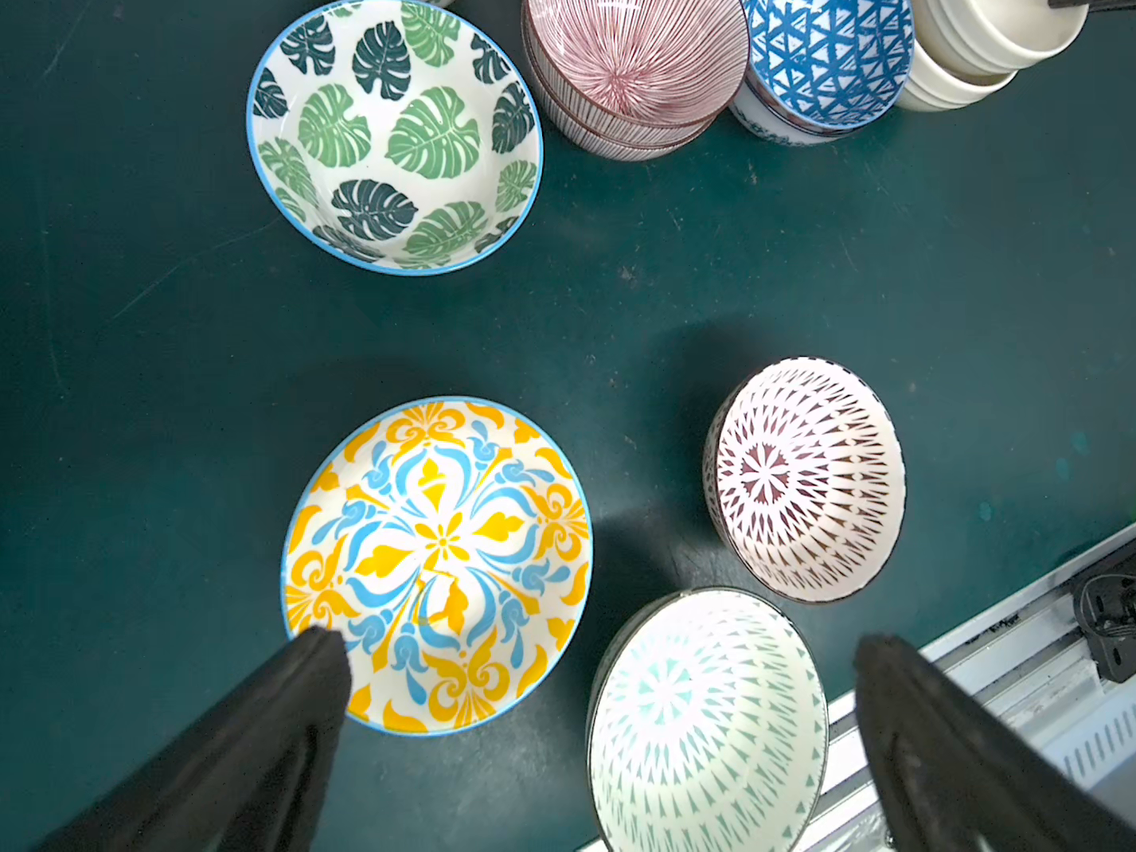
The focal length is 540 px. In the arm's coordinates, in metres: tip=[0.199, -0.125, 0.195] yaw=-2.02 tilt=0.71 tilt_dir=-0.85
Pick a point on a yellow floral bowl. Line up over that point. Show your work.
Yellow floral bowl: pixel (436, 561)
Going straight down, the gripper lands at: (490, 535)
Offset right in the image ≈ -0.024 m
Offset up in the image ≈ -0.009 m
Image right, in the arm's axes = (cos(yaw), sin(yaw)) = (cos(-2.02), sin(-2.02)) = (-0.434, -0.901)
Image up, in the arm's axes = (-sin(yaw), cos(yaw)) = (0.901, -0.434)
Move = offset right × image right + offset up × image up = -0.024 × (-0.434, -0.901) + (-0.009) × (0.901, -0.434) = (0.002, 0.026) m
Goal = tip + move = (0.199, -0.125) + (0.002, 0.026) = (0.201, -0.099) m
Distance to move = √(0.002² + 0.026²) = 0.026 m
Lined up to begin with (within 0.02 m)? 0.026 ≥ 0.02, so no
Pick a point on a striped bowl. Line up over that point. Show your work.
Striped bowl: pixel (633, 7)
Going straight down, the gripper lands at: (490, 535)
Offset right in the image ≈ 0.068 m
Offset up in the image ≈ 0.262 m
Image right, in the arm's axes = (cos(yaw), sin(yaw)) = (cos(-2.02), sin(-2.02)) = (-0.434, -0.901)
Image up, in the arm's axes = (-sin(yaw), cos(yaw)) = (0.901, -0.434)
Move = offset right × image right + offset up × image up = 0.068 × (-0.434, -0.901) + 0.262 × (0.901, -0.434) = (0.207, -0.175) m
Goal = tip + move = (0.199, -0.125) + (0.207, -0.175) = (0.406, -0.300) m
Distance to move = √(0.207² + (-0.175)²) = 0.271 m
Lined up to begin with (within 0.02 m)? 0.271 ≥ 0.02, so no
